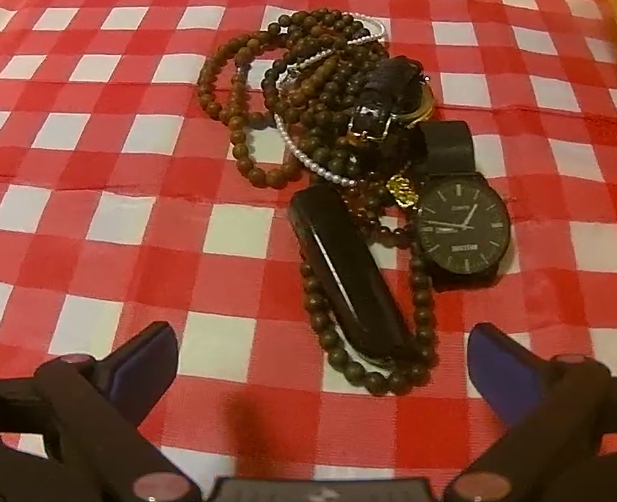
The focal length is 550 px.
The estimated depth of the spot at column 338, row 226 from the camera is 0.21 m.
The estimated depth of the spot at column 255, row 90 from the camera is 0.28 m.
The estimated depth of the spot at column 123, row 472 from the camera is 0.07 m.
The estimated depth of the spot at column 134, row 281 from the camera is 0.21 m.
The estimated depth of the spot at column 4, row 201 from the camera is 0.23 m.
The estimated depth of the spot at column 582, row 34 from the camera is 0.31 m.
